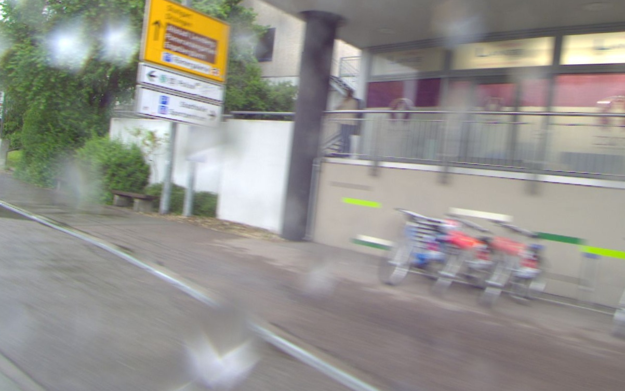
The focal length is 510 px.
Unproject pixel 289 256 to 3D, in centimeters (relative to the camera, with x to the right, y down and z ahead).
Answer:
(-42, 110, 971)

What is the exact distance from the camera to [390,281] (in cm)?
812

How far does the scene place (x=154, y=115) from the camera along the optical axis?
1269 cm

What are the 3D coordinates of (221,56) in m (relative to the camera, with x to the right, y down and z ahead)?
(-2.44, -3.58, 13.88)

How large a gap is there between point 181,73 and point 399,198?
6.56m

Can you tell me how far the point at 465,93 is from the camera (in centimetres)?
1160

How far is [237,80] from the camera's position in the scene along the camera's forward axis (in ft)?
83.0

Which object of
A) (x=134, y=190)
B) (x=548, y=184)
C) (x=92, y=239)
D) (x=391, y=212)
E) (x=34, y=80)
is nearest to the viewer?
(x=548, y=184)

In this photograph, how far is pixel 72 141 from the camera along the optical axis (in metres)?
18.7

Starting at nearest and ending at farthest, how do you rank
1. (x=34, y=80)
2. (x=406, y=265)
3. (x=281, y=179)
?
(x=406, y=265)
(x=281, y=179)
(x=34, y=80)

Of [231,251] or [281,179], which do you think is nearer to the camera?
[231,251]

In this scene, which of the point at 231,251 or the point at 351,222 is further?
the point at 351,222

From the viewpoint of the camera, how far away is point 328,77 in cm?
1168

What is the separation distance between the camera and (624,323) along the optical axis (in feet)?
19.7

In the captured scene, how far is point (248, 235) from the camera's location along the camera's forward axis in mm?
11887

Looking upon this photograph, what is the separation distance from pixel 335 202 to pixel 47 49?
12963mm

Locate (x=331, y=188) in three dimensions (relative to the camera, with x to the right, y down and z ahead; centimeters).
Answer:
(42, -15, 1140)

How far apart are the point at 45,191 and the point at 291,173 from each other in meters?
11.2

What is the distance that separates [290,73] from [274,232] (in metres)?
17.1

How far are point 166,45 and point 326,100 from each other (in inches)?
168

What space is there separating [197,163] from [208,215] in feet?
4.50

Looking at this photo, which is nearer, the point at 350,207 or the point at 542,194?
the point at 542,194

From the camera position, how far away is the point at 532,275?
7362mm
